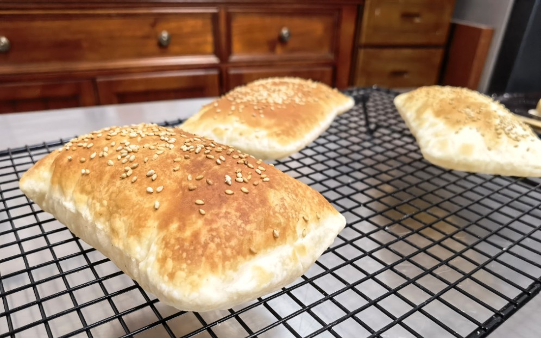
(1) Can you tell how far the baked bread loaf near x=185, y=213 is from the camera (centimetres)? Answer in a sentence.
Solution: Its depth is about 19.4 cm.
